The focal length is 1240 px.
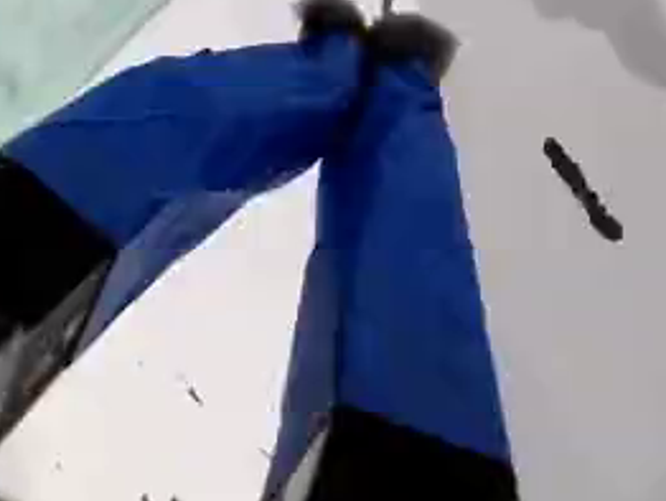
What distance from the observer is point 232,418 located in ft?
0.852

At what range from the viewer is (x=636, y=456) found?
7.71 inches

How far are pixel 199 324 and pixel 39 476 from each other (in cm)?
7.9

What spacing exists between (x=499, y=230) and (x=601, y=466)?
0.041 meters

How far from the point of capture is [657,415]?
0.192m

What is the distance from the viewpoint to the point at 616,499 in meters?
0.200

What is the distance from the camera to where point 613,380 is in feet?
0.643

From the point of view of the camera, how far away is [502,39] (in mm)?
200

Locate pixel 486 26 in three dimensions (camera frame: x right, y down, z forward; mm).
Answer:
(25, -37, 201)

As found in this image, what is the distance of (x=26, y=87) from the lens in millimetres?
295

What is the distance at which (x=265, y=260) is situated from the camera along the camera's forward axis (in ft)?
0.807

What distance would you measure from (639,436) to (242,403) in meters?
0.090

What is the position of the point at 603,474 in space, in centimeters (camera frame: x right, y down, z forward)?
(4.3, 3.5, 20.0)

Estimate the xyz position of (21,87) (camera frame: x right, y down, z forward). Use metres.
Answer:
(-0.074, -0.039, 0.297)

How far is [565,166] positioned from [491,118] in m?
0.016

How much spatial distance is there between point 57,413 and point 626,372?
158mm

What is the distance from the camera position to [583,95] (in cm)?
19.1
